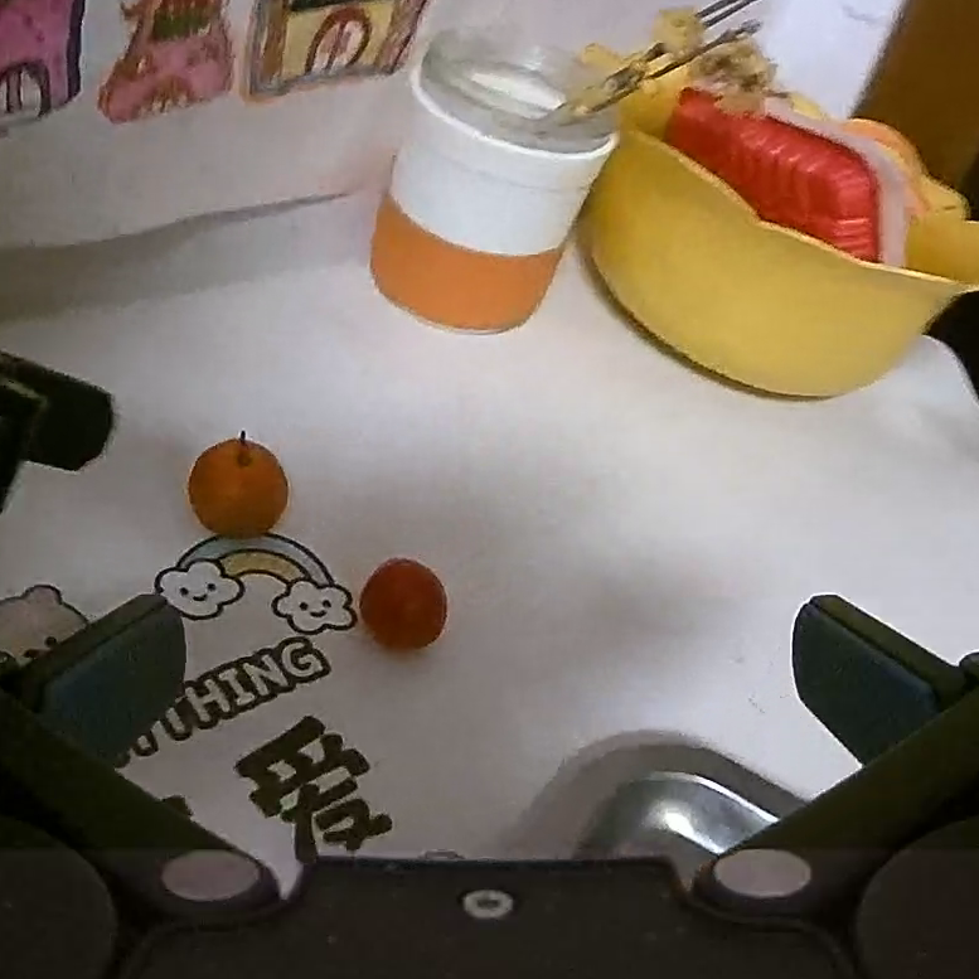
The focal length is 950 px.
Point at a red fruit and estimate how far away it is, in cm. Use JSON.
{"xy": [403, 602], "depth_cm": 25.4}
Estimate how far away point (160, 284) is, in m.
0.350
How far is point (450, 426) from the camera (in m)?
0.347
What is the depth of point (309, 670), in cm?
24.7
